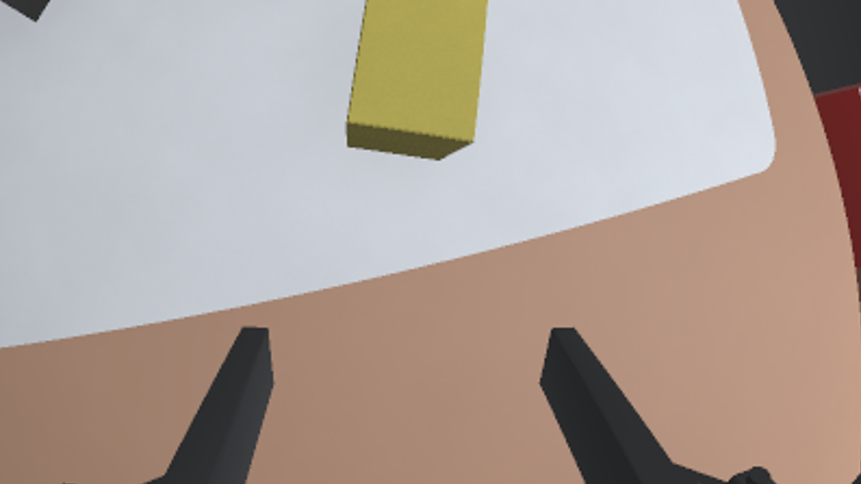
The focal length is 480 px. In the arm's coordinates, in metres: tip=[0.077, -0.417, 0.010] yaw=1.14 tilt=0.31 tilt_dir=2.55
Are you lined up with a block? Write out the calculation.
Block: pixel (419, 51)
Spot straight below the gripper: (385, 301)
Offset right in the picture ~ 0.004 m
Offset up in the picture ~ 0.082 m
Picture right, in the arm's axes = (cos(yaw), sin(yaw)) = (cos(1.14), sin(1.14)) = (0.418, 0.909)
Picture up, in the arm's axes = (-sin(yaw), cos(yaw)) = (-0.909, 0.418)
Move = offset right * picture right + offset up * picture up = 0.004 * (0.418, 0.909) + 0.082 * (-0.909, 0.418) = (-0.073, 0.038) m
Target = tip + move = (0.077, -0.417) + (-0.073, 0.038) = (0.004, -0.379) m
Distance to move = sqrt((-0.073)**2 + 0.038**2) = 0.082 m
Lined up (within 0.02 m)? 0.082 >= 0.02, so no
